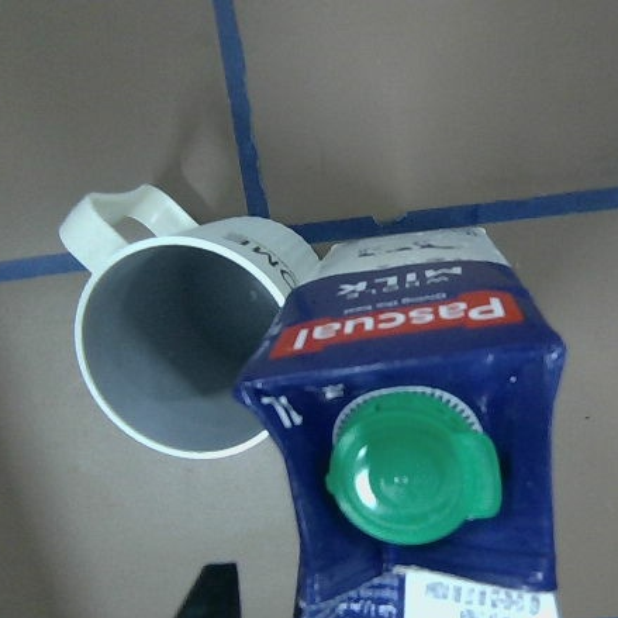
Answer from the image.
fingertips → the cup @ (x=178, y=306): 197 millimetres
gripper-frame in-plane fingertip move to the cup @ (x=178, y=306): left: 110 millimetres, up: 56 millimetres
